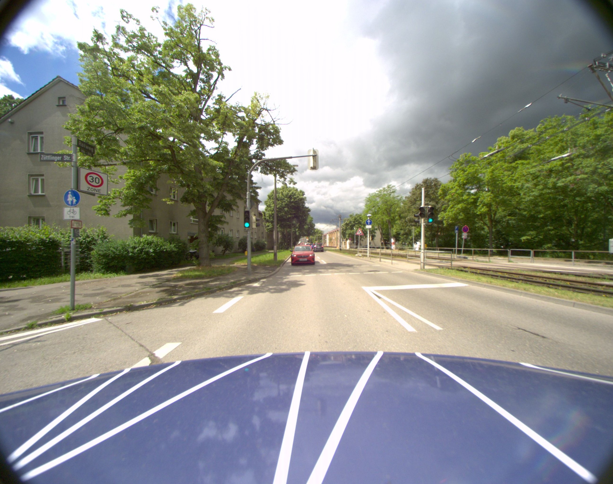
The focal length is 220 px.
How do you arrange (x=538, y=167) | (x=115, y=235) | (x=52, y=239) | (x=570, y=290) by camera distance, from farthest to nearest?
(x=538, y=167) > (x=115, y=235) > (x=52, y=239) > (x=570, y=290)

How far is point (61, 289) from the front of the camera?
8.12 metres

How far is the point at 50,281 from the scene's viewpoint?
29.6ft

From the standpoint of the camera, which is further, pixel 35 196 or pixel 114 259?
pixel 35 196

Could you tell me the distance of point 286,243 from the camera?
1850 inches

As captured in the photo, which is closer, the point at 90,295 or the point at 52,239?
the point at 90,295

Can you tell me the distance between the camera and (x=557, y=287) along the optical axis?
6.94 m

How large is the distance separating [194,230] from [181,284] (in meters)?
13.1

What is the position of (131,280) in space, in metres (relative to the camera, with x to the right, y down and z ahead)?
(-8.12, 1.65, 9.89)

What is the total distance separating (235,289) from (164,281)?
3971 mm

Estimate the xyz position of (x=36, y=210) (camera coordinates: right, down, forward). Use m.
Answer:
(-17.76, -2.23, 14.09)

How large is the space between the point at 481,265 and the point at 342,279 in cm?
1057

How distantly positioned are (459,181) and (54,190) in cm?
3508

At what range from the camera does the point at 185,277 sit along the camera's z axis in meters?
9.99

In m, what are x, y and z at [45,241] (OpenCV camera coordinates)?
(-12.23, -0.12, 10.03)

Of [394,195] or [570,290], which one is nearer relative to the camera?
[570,290]

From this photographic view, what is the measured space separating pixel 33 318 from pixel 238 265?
10213 mm

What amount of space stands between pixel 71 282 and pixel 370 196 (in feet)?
167

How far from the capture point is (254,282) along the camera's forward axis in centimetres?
918

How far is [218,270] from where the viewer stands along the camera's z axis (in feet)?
39.4

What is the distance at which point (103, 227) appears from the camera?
44.9ft

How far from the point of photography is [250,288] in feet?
27.3

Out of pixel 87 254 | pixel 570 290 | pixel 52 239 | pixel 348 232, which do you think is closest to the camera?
pixel 570 290
